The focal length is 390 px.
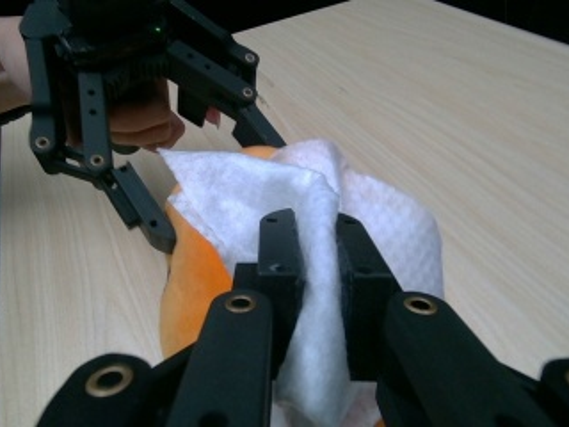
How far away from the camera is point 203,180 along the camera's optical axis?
0.453 feet

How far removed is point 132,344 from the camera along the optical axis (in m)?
0.223

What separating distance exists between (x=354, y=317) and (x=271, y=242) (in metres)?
0.024

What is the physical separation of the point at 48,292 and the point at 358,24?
0.499 m

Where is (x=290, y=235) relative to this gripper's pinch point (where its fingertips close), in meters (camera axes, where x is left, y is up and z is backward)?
(0.003, 0.001, 0.023)

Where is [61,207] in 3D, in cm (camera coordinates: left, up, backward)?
(18.6, 0.5, -31.3)

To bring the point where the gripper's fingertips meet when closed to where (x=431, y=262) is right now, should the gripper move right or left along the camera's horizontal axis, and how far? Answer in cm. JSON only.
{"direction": "right", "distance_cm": 4.1}

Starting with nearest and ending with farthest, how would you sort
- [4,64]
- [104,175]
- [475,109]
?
[104,175]
[4,64]
[475,109]

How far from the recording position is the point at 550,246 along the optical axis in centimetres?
25.3

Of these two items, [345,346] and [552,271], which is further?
[552,271]

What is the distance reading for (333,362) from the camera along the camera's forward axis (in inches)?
2.94

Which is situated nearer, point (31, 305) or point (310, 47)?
point (31, 305)

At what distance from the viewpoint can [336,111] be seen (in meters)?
0.385

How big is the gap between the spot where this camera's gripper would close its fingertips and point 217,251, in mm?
26

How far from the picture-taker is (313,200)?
10.3 centimetres

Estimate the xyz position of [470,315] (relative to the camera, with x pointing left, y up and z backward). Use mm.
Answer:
(-105, -58, -222)

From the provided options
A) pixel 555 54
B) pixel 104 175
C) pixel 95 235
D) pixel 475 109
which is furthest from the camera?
pixel 555 54

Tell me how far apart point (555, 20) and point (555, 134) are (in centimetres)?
131.0

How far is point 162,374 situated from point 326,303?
0.035 metres

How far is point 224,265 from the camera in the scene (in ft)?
0.373

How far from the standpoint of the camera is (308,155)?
5.85 inches

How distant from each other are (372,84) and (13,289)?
375 millimetres

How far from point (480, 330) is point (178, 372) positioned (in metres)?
0.201

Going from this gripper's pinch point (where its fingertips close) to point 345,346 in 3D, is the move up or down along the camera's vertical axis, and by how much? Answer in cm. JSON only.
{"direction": "down", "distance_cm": 2.0}

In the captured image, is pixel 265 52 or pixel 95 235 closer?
pixel 95 235

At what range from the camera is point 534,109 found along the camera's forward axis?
0.363 metres

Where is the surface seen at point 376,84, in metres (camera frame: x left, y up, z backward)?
(-0.097, 0.138, -0.416)
